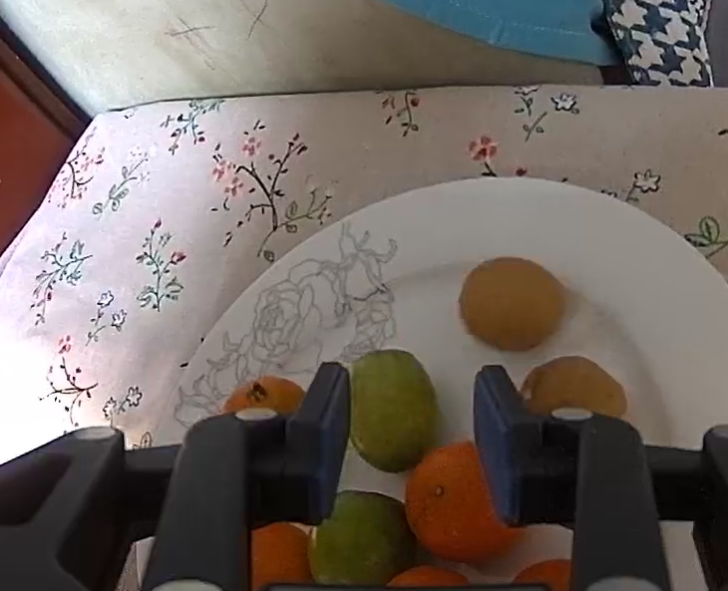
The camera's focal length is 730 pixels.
is the point at x=541, y=226 nearer to camera compared to the point at x=389, y=5 yes
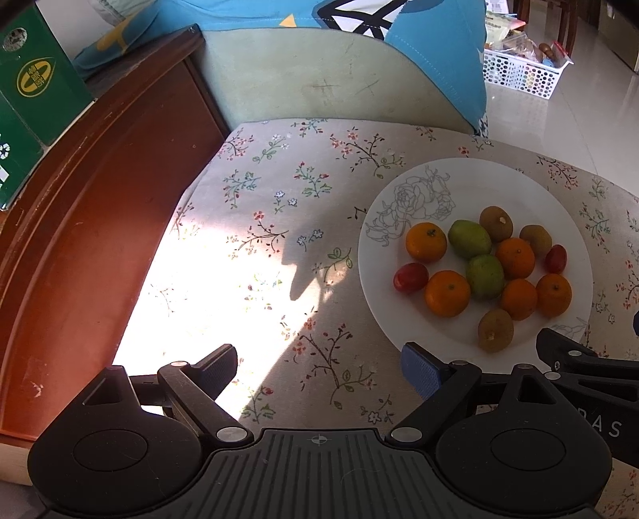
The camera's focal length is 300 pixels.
is the point at x=204, y=43 nearer to camera compared to the point at x=249, y=480 no
